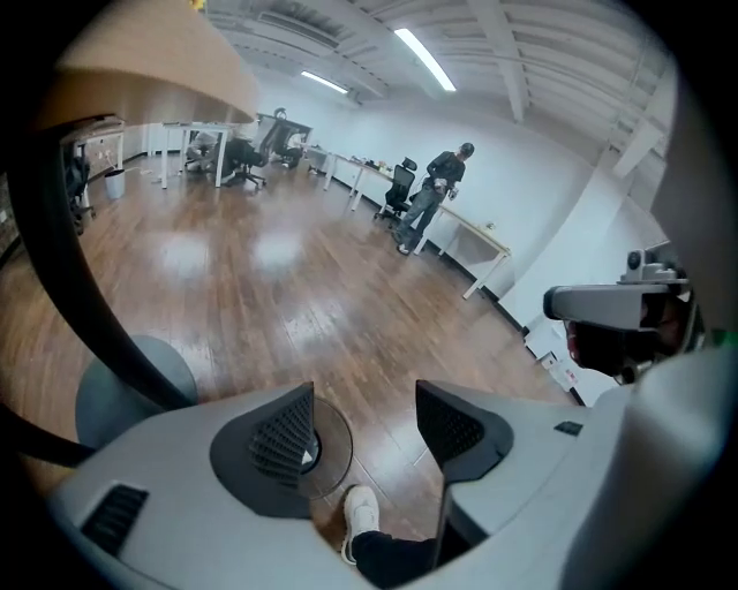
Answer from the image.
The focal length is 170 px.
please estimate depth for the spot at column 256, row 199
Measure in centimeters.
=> 162.9 cm from the camera.
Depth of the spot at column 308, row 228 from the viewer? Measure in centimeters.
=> It's 155.6 cm away.
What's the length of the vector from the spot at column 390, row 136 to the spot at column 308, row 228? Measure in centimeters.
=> Around 345.8 cm.
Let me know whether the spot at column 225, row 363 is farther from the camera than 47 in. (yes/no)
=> no
